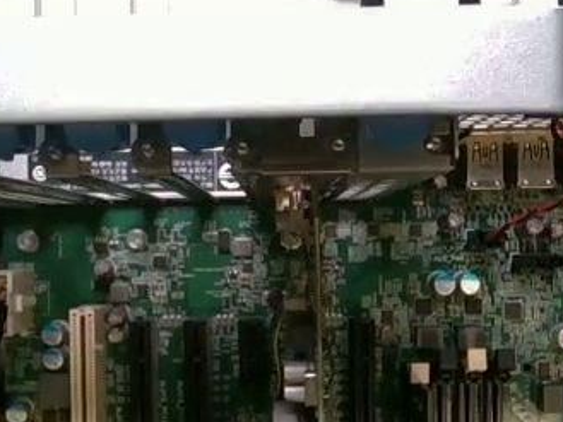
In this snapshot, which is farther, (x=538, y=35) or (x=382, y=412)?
(x=382, y=412)

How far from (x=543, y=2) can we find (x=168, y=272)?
186 millimetres

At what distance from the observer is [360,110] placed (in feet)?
0.347

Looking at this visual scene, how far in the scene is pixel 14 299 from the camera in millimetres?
232

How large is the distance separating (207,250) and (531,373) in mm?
130

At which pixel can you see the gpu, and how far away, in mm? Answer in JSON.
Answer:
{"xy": [298, 388], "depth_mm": 195}

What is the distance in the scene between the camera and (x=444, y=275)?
0.814 feet

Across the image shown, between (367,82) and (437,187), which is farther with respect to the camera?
(437,187)

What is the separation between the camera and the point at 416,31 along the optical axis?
0.344 ft

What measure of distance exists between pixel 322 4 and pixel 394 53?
0.605ft

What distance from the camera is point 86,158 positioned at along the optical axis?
0.495 ft

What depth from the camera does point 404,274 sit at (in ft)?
0.838

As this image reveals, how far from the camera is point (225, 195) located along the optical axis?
0.823 feet

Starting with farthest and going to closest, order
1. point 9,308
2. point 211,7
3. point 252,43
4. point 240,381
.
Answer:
point 211,7
point 240,381
point 9,308
point 252,43

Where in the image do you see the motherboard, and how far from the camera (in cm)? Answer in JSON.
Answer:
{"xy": [426, 320], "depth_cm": 25.5}

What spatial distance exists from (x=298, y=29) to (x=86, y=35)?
3.3 cm

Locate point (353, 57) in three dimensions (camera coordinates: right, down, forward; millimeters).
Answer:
(11, -23, 105)

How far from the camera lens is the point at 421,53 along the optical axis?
0.105 meters

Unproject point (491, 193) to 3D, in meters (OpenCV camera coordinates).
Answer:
(0.078, -0.006, 0.256)
